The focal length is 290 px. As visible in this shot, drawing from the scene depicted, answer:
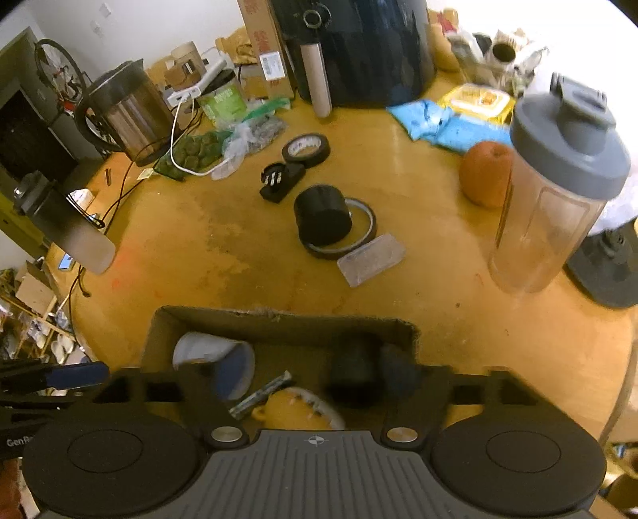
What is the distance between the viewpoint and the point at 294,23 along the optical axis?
35.5 centimetres

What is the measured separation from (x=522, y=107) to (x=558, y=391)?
23.5cm

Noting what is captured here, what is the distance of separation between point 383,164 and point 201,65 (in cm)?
41.0

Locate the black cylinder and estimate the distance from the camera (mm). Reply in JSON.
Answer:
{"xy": [322, 215], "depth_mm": 296}

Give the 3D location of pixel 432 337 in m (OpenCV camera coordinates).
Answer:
(0.106, 0.055, 0.253)

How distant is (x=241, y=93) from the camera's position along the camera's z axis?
52.7 centimetres

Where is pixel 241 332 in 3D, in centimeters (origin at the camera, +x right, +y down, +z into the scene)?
(-6.9, 5.1, 27.0)

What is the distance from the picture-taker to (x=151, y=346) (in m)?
0.244

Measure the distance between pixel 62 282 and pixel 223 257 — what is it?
0.471 m

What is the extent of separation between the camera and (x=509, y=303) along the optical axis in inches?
9.67

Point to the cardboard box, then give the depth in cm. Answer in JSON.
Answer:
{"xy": [278, 319], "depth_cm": 22.5}

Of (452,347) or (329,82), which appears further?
(329,82)

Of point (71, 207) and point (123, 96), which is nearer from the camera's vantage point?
point (71, 207)

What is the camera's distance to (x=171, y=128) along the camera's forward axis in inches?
24.12

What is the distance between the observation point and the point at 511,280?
23.3 centimetres

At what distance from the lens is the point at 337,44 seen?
1.195 ft

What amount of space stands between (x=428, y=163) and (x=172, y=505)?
1.373 ft

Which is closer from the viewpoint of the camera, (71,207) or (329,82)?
(71,207)

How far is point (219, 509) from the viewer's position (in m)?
0.035
